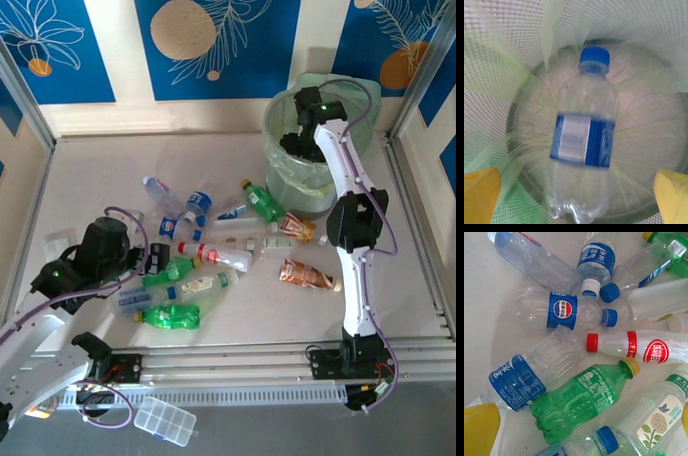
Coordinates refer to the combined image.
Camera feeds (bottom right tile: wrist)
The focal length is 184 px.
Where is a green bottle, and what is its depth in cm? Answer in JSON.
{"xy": [578, 404], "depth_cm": 22.3}
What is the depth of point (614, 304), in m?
0.311
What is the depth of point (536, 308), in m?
0.254
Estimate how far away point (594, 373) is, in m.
0.238
